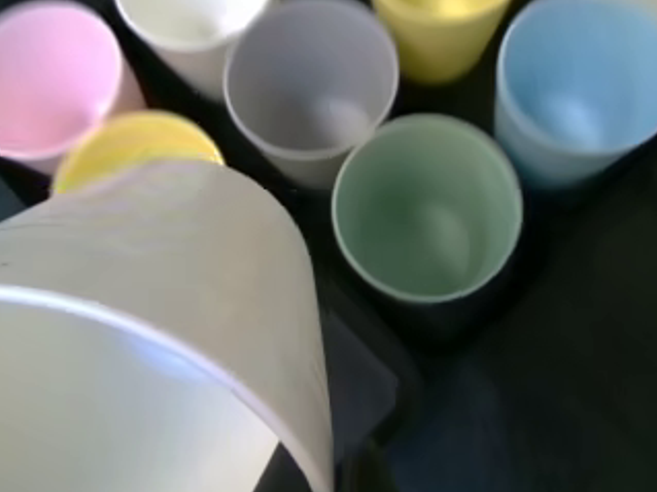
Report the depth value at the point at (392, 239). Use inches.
13.5 inches.
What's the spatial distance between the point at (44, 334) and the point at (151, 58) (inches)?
11.0 inches.
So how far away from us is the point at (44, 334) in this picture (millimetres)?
121 millimetres.
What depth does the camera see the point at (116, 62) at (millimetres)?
291 millimetres.
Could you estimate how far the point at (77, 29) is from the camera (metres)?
0.311 metres.
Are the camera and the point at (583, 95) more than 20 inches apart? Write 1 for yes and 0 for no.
0
